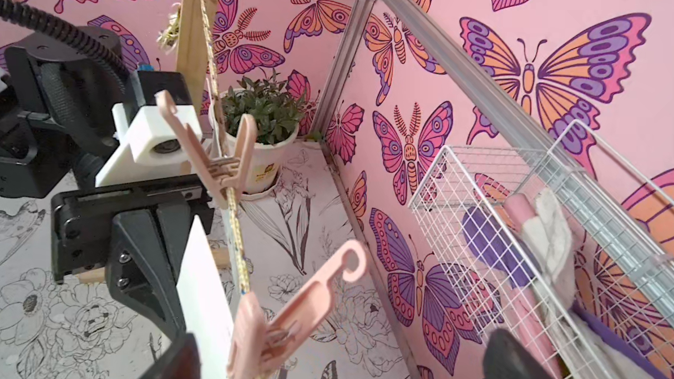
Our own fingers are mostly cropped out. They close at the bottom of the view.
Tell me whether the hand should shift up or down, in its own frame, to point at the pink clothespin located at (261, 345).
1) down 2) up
1
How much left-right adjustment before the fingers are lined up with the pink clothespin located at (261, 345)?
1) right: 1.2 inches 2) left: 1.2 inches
2
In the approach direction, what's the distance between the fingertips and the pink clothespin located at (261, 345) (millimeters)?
30 millimeters.
